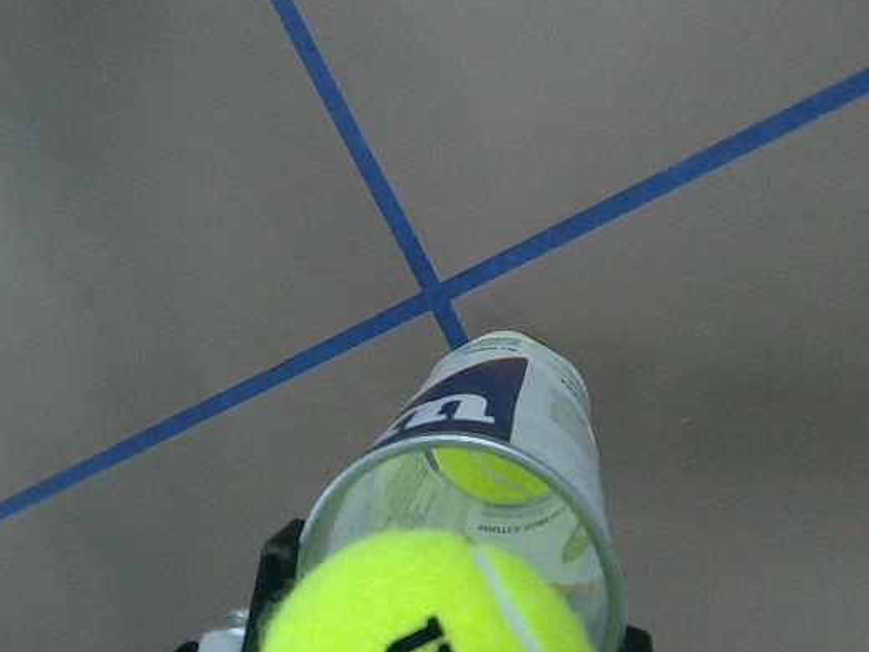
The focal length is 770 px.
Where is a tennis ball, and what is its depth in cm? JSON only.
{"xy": [421, 619], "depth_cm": 13.4}
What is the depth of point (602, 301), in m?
0.363
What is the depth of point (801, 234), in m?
0.337
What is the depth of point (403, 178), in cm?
38.3
